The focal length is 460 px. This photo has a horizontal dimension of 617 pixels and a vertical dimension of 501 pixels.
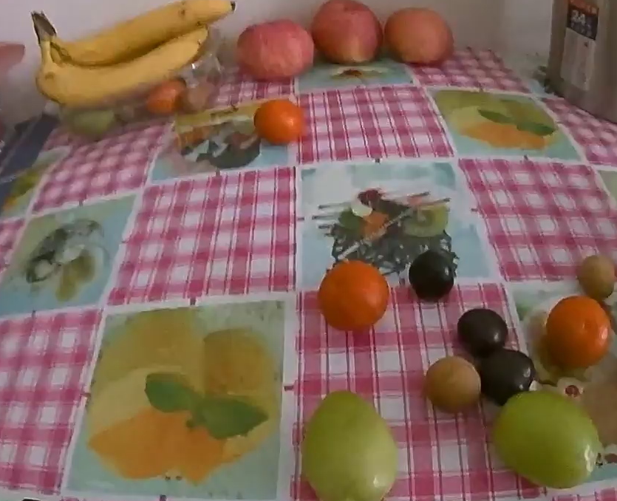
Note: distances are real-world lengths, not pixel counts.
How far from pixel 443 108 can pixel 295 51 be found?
0.524ft

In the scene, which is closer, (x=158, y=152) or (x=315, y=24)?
(x=158, y=152)

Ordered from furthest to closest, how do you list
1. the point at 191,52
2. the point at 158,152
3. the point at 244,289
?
the point at 191,52 → the point at 158,152 → the point at 244,289

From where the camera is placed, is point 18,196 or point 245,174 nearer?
point 245,174

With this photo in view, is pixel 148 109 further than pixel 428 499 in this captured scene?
Yes

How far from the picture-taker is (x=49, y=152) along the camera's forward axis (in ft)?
1.499

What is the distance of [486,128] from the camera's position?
367mm

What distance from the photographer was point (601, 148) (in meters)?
0.349

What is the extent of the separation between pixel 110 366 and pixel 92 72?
0.328m

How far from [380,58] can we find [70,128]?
0.346m

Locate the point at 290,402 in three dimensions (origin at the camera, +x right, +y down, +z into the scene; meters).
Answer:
(-0.008, 0.074, 0.215)

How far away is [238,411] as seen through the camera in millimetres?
214

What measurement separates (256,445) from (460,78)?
1.363ft

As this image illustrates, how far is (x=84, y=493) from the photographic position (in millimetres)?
186

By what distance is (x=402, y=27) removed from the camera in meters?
0.447

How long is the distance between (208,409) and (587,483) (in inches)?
7.77

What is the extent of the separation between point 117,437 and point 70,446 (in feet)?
0.099

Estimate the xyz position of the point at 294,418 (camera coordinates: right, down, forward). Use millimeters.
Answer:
(-6, 81, 208)

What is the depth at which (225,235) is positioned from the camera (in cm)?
30.6

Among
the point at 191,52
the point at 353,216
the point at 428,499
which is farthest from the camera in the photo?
the point at 191,52

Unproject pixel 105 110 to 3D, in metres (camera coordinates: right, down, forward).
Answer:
(-0.198, -0.155, 0.423)

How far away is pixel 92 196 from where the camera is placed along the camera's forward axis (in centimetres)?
36.5

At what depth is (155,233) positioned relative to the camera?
1.049ft
